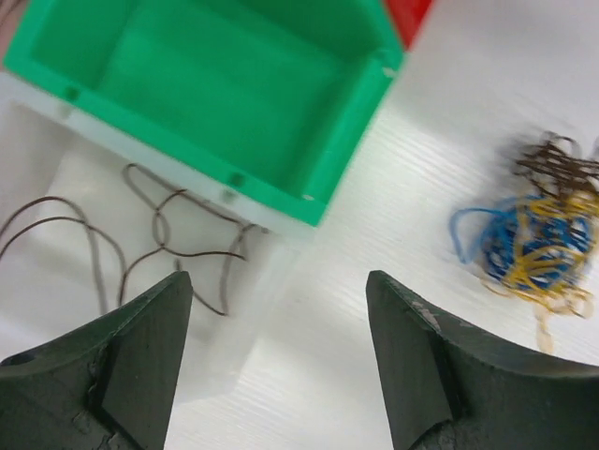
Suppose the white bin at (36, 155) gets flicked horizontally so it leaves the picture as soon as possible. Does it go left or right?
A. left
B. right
A
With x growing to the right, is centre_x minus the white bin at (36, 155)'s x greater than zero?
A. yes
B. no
A
